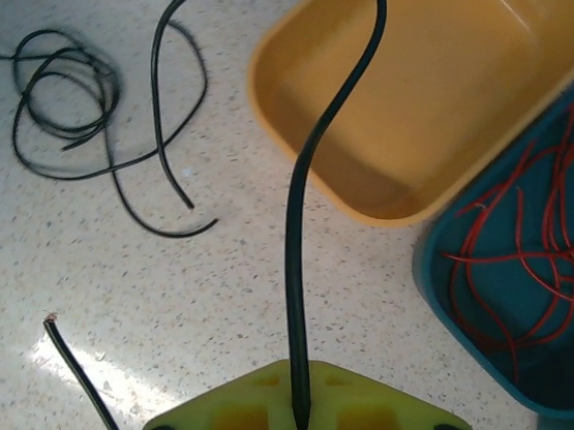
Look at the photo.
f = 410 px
Tell me how far into the scene pixel x=110, y=407 sits, measured from the camera. A rough figure will do.
Relative to the camera, pixel x=110, y=407 sits at a depth of 31 centimetres.
Compute the depth of pixel x=40, y=98 in camera coordinates. A rough figure will do.
From the viewpoint of this photo, pixel x=40, y=98 is 33 centimetres away.
Please tell me the depth of pixel x=270, y=25 as seen from the camera. A rough figure will do.
The distance between the camera and pixel x=270, y=25 comes out to 34 centimetres.
Depth reading at pixel x=385, y=334? A rough figure will do.
The depth of pixel x=385, y=334 is 32 centimetres.
Measure pixel x=40, y=98 to pixel x=110, y=407, straight line. A rough figure will do.
The actual distance between pixel x=40, y=98 and pixel x=110, y=407 is close to 25 centimetres.
Is pixel x=173, y=196 more than 80 centimetres from where the picture was taken? Answer yes or no.
no
distance camera pixel x=355, y=195
A rough figure will do.
Looking through the camera, pixel x=355, y=195 is about 32 centimetres away.
